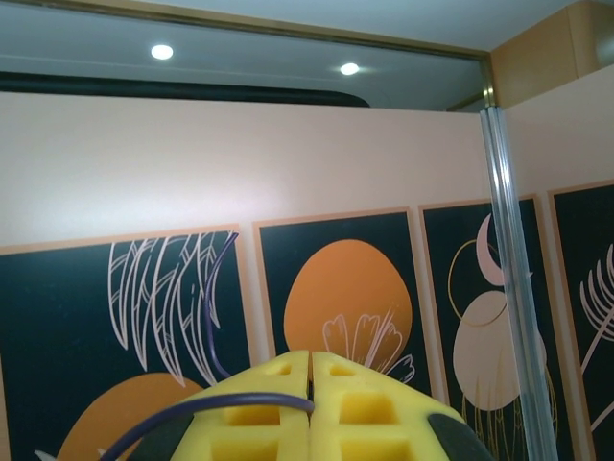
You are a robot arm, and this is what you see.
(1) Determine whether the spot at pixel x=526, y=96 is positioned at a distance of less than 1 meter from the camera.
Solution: no
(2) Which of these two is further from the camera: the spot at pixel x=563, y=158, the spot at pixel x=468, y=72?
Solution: the spot at pixel x=468, y=72
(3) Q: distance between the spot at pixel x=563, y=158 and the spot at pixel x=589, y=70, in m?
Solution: 2.46 meters
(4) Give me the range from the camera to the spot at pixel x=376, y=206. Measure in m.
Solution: 0.72 meters
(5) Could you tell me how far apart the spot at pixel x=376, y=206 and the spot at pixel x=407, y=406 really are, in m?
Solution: 0.67 meters
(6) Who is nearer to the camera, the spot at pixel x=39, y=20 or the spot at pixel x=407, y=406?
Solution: the spot at pixel x=407, y=406
